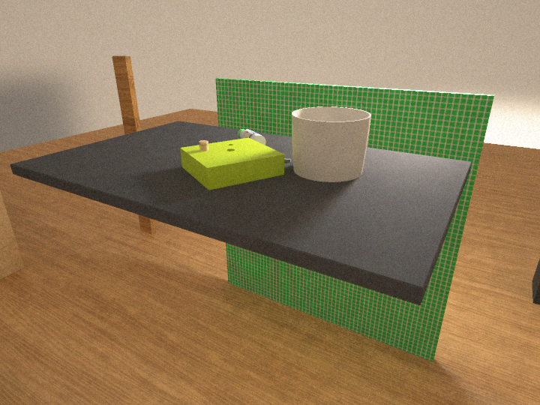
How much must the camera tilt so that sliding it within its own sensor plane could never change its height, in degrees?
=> 66
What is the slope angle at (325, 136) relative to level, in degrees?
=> 88
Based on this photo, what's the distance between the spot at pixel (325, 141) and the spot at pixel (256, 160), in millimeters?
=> 162
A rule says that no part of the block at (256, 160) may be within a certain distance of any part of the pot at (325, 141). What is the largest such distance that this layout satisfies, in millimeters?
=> 25
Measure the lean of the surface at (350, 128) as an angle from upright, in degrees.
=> 1
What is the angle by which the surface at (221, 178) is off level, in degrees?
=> 90
